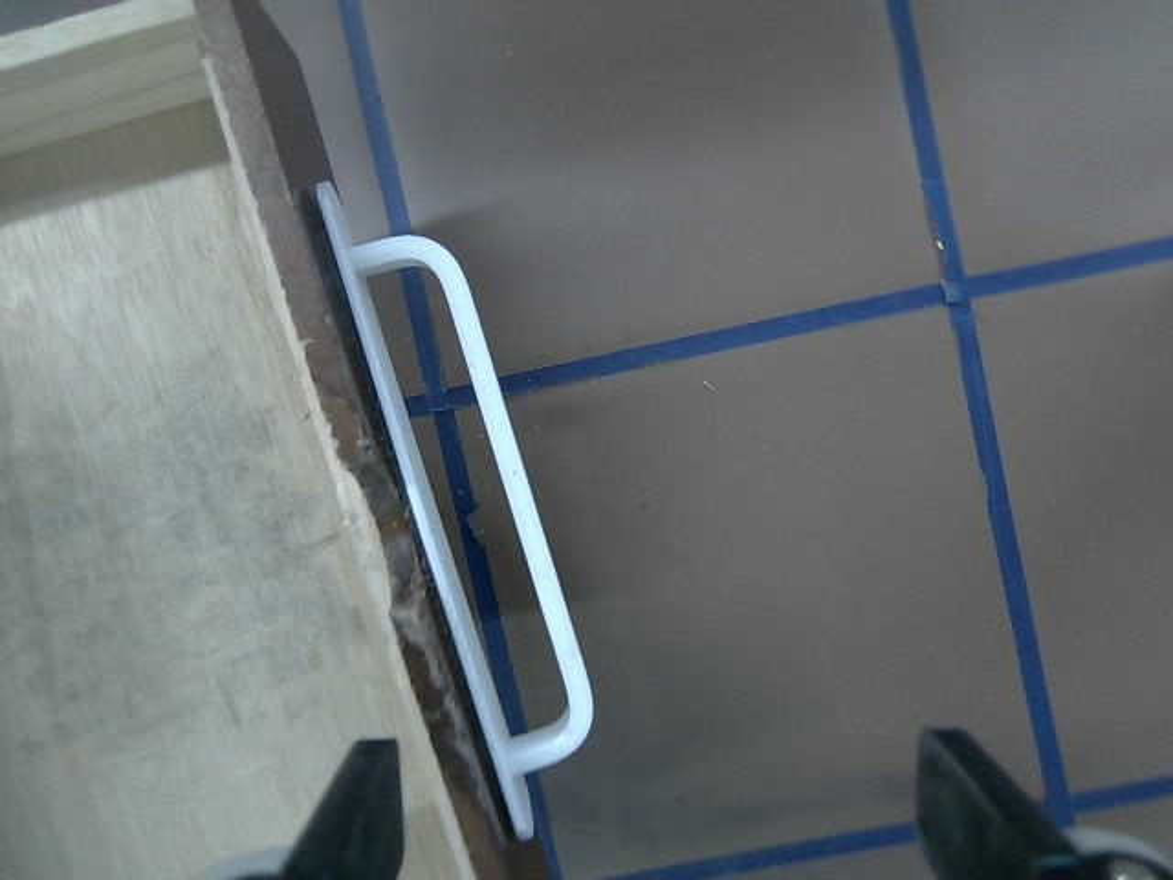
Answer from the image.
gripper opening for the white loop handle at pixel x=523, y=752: 4 cm
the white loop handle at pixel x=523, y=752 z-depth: 26 cm
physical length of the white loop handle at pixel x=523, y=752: 17 cm
